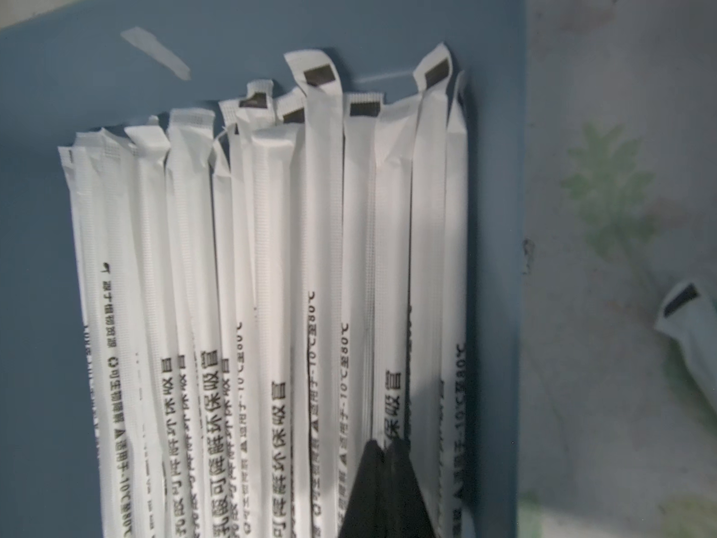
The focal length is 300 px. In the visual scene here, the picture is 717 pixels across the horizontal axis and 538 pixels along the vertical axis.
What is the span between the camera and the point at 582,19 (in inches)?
3.38

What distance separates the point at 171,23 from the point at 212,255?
0.065 meters

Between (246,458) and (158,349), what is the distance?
53mm

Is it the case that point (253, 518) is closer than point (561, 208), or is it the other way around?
point (561, 208)

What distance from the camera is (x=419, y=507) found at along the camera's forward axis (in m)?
0.064

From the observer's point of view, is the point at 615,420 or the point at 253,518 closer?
the point at 615,420

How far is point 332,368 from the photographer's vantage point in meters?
0.102

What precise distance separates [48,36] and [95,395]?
4.84 inches

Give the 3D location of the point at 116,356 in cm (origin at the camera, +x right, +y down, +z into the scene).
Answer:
(-10.0, 3.4, 13.1)

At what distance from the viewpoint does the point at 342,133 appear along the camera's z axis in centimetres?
10.0

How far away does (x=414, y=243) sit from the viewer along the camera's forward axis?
0.310ft

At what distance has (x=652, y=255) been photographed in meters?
0.081

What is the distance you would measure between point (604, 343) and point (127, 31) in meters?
0.165

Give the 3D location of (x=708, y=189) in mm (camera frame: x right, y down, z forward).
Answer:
(95, -20, 77)

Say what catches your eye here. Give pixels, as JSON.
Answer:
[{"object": "storage box", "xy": [14, 279]}]

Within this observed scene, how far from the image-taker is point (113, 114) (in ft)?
0.402

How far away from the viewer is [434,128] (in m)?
0.092
